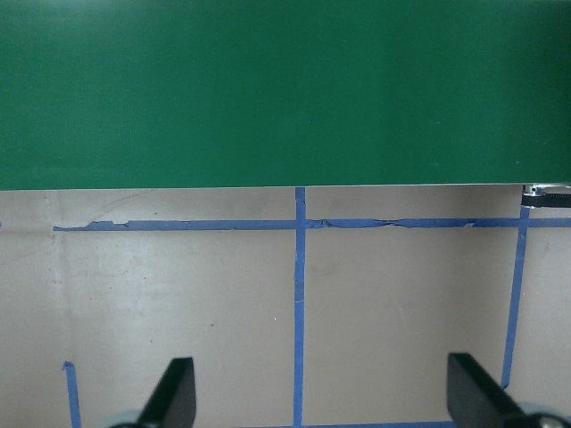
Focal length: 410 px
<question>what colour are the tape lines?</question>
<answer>blue</answer>
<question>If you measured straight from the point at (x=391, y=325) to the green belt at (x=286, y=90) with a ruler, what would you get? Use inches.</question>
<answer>10.9 inches</answer>
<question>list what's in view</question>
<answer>green surface, tan board, tape lines, two dark gripper fingers, bit of a metal and black part</answer>
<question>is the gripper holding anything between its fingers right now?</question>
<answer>No, there's nothing between the fingers.</answer>
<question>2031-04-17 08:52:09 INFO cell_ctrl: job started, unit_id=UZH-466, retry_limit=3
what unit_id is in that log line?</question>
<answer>The unit_id is UZH-466.</answer>
